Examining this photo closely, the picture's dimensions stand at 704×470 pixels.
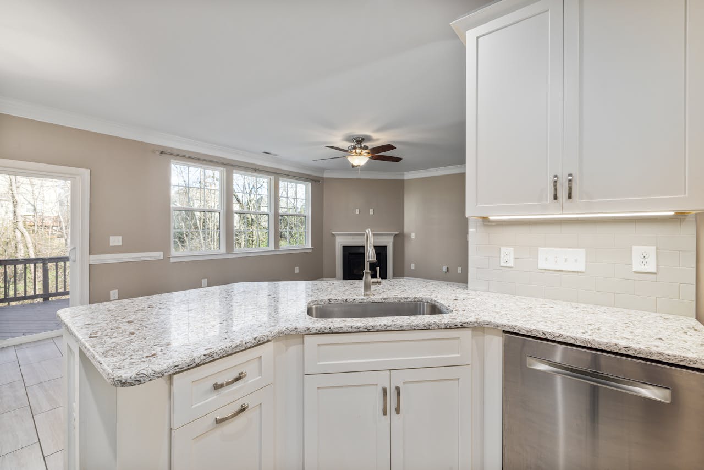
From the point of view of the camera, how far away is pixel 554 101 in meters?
1.37

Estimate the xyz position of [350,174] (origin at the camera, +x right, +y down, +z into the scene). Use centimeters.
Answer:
(-3, -132, 659)

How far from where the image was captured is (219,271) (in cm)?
485

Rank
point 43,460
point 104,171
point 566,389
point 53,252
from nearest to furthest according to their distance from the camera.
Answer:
point 566,389, point 43,460, point 104,171, point 53,252

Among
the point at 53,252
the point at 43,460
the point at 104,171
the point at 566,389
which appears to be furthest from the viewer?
the point at 53,252

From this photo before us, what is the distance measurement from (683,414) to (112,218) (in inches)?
194

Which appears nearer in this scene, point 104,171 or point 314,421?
point 314,421

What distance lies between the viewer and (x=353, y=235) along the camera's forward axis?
661 cm

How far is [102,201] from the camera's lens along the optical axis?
11.9ft

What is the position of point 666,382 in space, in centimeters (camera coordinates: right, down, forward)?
(98, 46, 94)

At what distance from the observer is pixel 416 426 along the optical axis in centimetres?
126

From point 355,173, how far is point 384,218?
1198mm

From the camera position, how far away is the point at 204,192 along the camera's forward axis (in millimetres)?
4750

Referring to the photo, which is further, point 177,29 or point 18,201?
point 18,201

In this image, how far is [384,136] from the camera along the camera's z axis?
14.0 feet

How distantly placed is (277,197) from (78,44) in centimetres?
371

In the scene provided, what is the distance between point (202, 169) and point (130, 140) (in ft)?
3.28

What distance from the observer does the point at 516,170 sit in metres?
1.47

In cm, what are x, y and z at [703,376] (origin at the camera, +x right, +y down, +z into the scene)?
(104, 42, 89)

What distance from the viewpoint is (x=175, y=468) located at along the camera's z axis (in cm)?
88

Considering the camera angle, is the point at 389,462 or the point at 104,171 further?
the point at 104,171

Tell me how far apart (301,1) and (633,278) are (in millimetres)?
2264

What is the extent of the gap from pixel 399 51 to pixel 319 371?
2.22 metres
